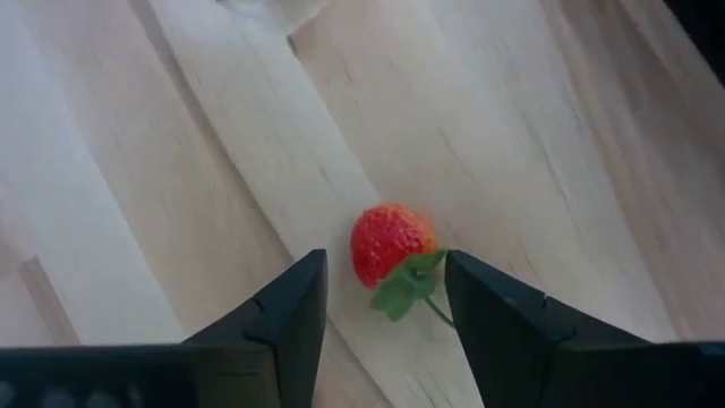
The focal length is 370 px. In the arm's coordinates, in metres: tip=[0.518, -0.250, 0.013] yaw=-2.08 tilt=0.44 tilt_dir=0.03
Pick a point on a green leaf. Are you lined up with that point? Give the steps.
Green leaf: at (397, 290)
Spot straight below the gripper: (397, 263)
Offset right in the image ≈ -0.001 m
Offset up in the image ≈ -0.009 m
Image right, in the arm's axes = (cos(yaw), sin(yaw)) = (cos(-2.08), sin(-2.08)) = (-0.487, -0.873)
Image up, in the arm's axes = (-sin(yaw), cos(yaw)) = (0.873, -0.487)
Move = offset right × image right + offset up × image up = -0.001 × (-0.487, -0.873) + (-0.009) × (0.873, -0.487) = (-0.007, 0.005) m
Target = tip + move = (0.518, -0.250) + (-0.007, 0.005) = (0.511, -0.245) m
Distance to move = √((-0.007)² + 0.005²) = 0.009 m
Lined up (within 0.02 m)? 0.009 < 0.02, so yes
